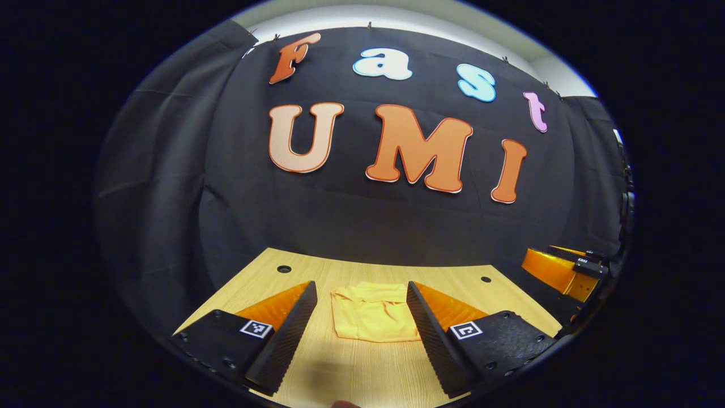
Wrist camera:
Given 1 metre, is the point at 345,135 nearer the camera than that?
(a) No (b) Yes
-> (b) Yes
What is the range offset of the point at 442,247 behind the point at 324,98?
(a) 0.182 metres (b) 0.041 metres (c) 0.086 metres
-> (a) 0.182 metres
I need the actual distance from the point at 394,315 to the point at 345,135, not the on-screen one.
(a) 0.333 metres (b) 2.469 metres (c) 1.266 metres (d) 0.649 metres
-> (d) 0.649 metres
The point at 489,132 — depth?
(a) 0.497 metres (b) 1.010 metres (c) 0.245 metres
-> (a) 0.497 metres
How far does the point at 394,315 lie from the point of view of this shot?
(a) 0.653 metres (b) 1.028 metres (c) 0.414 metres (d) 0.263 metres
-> (c) 0.414 metres
